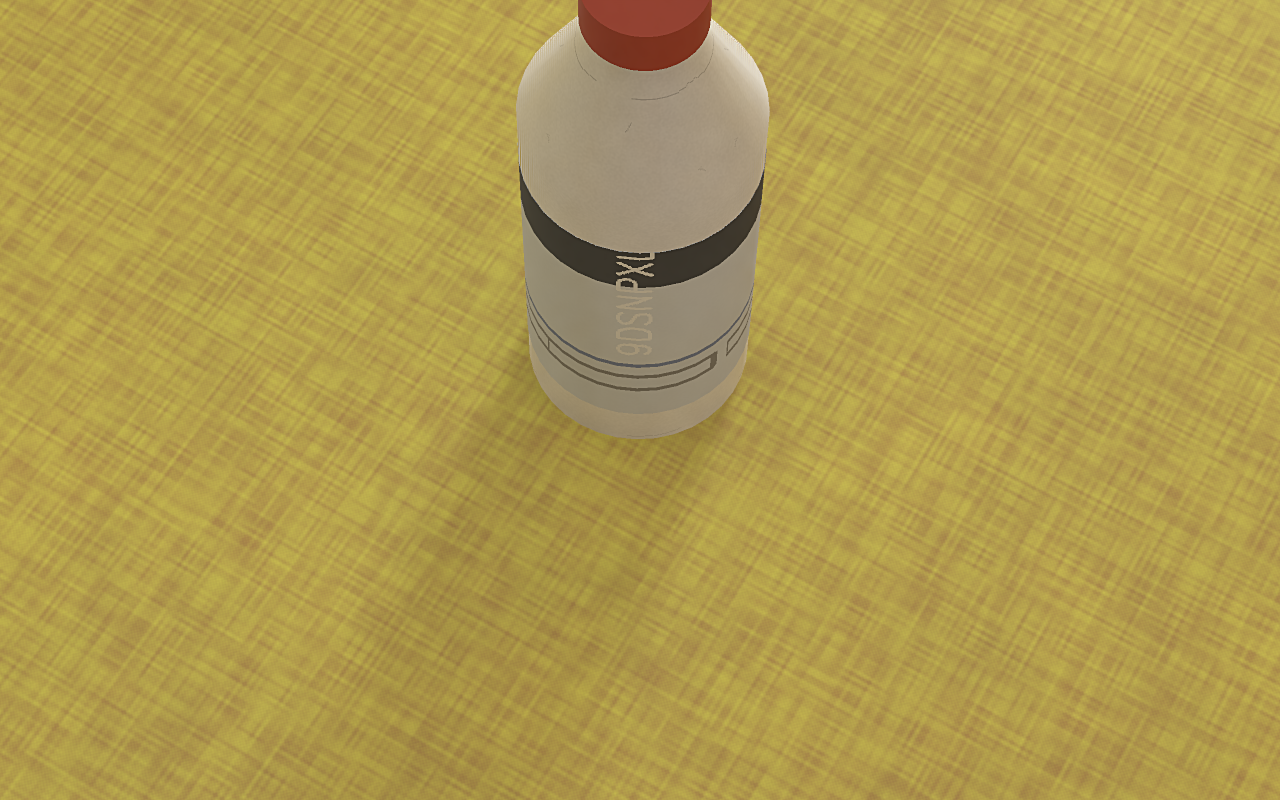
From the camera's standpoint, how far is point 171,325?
29.14 inches

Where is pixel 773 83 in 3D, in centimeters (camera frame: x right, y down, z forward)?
(3.9, -9.2, 77.9)

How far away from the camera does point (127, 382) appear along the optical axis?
73.2 cm

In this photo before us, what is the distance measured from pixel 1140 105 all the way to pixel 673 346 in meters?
0.181

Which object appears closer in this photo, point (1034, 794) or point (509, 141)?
point (1034, 794)

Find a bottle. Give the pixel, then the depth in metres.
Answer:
(640, 213), 0.623 metres

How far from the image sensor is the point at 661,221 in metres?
0.626

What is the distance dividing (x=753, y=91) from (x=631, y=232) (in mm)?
44

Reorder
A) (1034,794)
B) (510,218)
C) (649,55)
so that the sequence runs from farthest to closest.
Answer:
1. (510,218)
2. (1034,794)
3. (649,55)

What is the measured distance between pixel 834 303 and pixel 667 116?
14.9 centimetres

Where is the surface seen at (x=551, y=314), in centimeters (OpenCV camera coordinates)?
(-2.3, -2.2, 68.5)

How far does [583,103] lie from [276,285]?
16.4cm

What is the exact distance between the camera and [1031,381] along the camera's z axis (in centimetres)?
73.5

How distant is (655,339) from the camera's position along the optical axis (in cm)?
67.6

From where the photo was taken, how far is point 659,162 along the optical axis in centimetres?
61.6

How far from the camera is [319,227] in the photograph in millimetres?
755

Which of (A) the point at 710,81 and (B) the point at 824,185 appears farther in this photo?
(B) the point at 824,185

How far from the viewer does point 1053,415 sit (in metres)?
0.730
